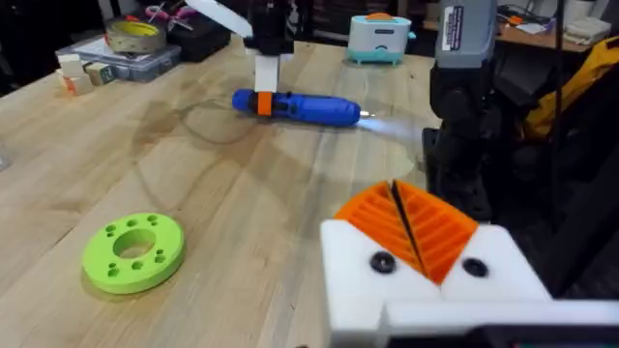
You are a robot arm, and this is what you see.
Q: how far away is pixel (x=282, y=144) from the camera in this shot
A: about 20.6 in
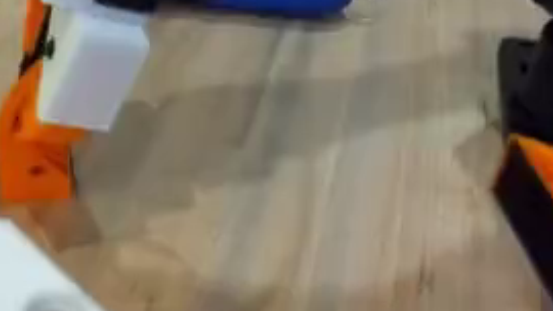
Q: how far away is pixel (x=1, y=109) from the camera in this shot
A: about 14.4 in
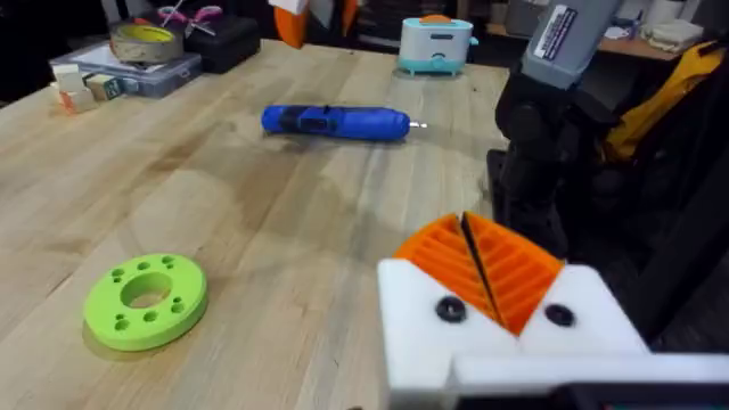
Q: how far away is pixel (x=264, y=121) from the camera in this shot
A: about 22.4 in
